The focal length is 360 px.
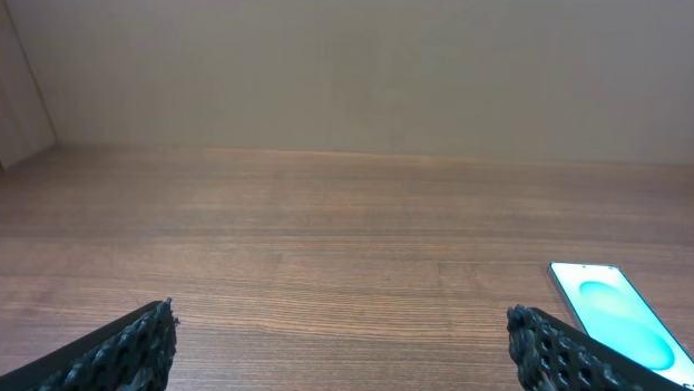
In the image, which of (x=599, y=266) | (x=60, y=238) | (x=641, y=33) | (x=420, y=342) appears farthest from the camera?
(x=641, y=33)

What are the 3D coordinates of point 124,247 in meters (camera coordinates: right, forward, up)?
(-0.246, 0.397, -0.058)

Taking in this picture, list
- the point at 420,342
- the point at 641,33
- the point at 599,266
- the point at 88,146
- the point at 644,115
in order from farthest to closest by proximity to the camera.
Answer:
1. the point at 88,146
2. the point at 644,115
3. the point at 641,33
4. the point at 599,266
5. the point at 420,342

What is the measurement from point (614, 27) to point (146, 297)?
0.70 meters

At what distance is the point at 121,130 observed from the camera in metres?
0.65

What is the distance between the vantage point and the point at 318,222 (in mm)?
449

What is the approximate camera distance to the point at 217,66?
582mm

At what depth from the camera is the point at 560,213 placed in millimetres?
471

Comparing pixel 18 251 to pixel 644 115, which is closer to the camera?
pixel 18 251

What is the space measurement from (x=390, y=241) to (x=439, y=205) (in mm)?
109

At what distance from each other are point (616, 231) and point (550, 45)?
0.956 ft

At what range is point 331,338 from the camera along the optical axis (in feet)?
0.98

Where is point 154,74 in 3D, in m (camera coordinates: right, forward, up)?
(-0.318, 0.595, 0.200)

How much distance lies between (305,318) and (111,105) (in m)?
0.55

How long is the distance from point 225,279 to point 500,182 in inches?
16.43

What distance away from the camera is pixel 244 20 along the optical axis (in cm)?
54.5

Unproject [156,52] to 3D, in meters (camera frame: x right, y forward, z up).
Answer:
(-0.306, 0.577, 0.229)

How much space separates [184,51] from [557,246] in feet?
1.97

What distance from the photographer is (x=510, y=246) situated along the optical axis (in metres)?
0.41

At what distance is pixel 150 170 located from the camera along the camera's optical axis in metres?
0.56

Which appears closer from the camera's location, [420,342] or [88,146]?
[420,342]

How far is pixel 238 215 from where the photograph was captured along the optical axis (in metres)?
0.46

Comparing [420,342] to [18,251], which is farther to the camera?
[18,251]
